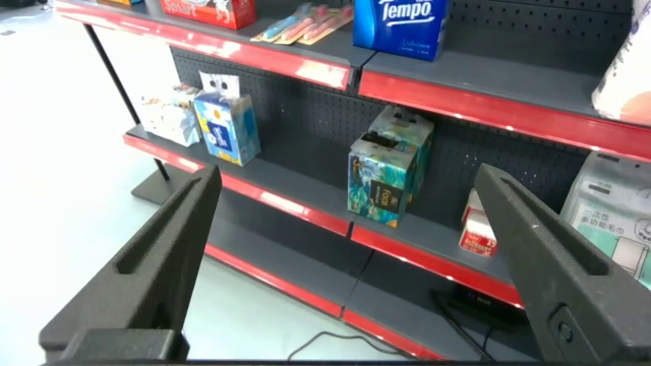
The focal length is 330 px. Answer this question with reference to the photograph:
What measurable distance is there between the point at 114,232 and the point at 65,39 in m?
2.545

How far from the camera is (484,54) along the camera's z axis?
1.927ft

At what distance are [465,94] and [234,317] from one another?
3.195ft

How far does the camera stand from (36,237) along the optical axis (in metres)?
1.355

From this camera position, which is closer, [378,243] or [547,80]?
[547,80]

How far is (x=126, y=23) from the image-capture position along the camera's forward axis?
2.410 feet

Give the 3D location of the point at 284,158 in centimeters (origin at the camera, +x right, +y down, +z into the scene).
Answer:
(-12.0, -8.2, 97.9)

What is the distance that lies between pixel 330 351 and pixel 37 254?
1197 millimetres

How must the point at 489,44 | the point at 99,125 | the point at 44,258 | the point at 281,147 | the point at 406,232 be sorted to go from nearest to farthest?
the point at 489,44 → the point at 406,232 → the point at 281,147 → the point at 44,258 → the point at 99,125

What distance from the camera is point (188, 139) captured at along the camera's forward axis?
100.8cm

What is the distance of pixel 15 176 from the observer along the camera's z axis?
5.399 ft

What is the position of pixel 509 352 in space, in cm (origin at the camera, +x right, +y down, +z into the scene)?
(50.9, 46.1, 91.8)

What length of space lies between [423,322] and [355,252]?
0.306 metres

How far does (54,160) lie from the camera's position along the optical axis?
1.741 m

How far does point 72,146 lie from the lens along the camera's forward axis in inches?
71.95

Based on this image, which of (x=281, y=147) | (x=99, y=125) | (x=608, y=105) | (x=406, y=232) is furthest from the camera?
(x=99, y=125)

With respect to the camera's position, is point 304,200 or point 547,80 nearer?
point 547,80

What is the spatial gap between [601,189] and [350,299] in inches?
27.17

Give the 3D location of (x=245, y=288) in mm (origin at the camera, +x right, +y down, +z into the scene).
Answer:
(-280, 359, 1170)

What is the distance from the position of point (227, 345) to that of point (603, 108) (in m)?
1.086

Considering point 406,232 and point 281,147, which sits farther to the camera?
point 281,147

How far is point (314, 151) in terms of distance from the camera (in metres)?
0.996

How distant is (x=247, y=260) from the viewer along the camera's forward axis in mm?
1129
